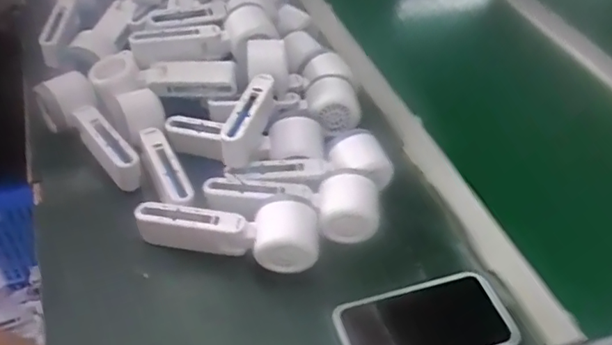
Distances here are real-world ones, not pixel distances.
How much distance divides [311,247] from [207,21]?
29.1cm

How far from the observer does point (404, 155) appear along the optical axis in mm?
594

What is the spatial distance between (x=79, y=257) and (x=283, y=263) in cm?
20.1

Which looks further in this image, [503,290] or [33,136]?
[33,136]

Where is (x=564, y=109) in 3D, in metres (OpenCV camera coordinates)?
(0.348, -0.085, 0.748)

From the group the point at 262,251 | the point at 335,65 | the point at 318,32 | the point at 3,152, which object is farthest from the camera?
the point at 3,152

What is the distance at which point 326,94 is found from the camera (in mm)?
577

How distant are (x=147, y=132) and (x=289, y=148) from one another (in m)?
0.146

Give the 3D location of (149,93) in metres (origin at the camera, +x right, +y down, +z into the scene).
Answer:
(-0.163, -0.082, 0.550)

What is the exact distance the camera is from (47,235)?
525 millimetres

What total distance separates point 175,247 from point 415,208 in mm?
235

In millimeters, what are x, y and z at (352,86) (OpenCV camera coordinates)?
(51, -96, 598)

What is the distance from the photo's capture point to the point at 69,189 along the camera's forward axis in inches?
21.32

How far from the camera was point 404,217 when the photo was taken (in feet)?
1.724

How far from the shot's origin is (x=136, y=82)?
57.2 centimetres

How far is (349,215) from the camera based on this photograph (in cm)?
50.8

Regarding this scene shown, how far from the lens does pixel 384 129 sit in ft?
1.955

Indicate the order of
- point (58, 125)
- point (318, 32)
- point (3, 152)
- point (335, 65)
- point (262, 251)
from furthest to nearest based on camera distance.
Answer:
point (3, 152) > point (318, 32) > point (335, 65) > point (58, 125) > point (262, 251)

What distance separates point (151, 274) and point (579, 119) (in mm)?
589

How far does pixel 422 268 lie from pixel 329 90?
0.686ft

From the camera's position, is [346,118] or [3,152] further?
[3,152]

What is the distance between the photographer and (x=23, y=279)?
40.21 inches
